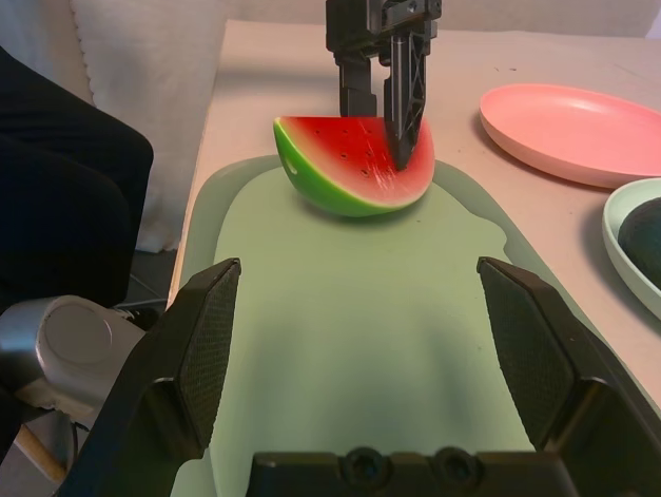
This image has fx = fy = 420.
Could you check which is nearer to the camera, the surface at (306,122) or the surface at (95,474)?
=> The nearer one is the surface at (95,474).
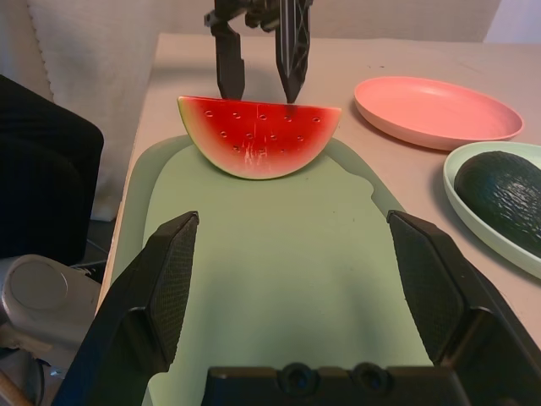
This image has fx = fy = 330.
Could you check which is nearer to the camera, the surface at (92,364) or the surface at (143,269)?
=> The nearer one is the surface at (92,364).
